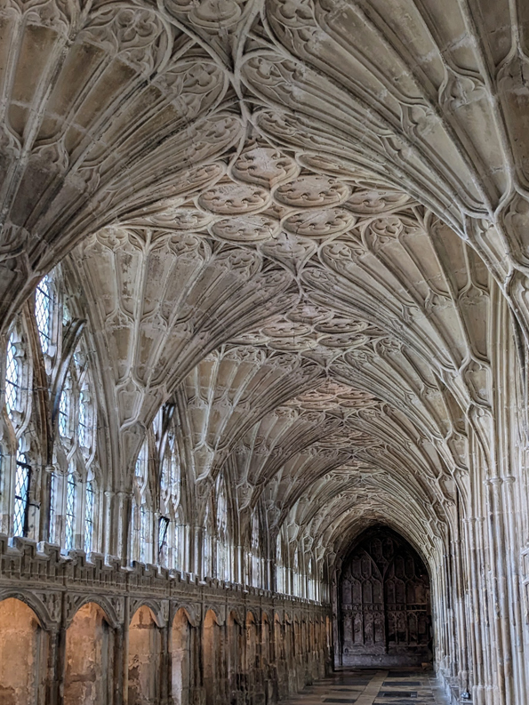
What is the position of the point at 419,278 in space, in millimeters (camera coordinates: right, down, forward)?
(2468, -1164, 14969)

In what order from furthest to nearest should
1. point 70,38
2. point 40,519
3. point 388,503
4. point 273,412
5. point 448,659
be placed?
1. point 388,503
2. point 448,659
3. point 273,412
4. point 40,519
5. point 70,38

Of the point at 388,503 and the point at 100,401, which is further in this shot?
the point at 388,503

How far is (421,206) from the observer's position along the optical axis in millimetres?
13377

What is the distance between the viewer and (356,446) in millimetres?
31273

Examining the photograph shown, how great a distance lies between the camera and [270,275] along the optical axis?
16.0 m

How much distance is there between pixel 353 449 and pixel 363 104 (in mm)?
22719

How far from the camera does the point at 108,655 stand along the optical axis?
43.4 ft

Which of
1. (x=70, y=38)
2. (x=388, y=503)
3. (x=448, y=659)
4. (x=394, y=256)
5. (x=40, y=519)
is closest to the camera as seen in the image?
(x=70, y=38)

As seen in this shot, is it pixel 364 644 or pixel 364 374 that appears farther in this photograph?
pixel 364 644

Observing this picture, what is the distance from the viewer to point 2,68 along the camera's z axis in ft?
30.0

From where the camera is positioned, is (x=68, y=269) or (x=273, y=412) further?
(x=273, y=412)

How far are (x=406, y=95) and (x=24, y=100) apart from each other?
3847 millimetres

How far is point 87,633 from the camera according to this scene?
516 inches

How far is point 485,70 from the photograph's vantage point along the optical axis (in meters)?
8.68

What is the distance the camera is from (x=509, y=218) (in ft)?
30.7

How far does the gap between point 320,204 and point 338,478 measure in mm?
24414

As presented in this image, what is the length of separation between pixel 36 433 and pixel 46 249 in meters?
3.17

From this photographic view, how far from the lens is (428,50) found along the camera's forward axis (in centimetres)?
904

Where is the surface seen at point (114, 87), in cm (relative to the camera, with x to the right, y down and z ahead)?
(-158, -277, 988)

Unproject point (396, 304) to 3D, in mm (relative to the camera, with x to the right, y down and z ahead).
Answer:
(2250, -802, 15890)

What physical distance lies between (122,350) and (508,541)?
7.05 meters

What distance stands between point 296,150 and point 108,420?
18.8ft
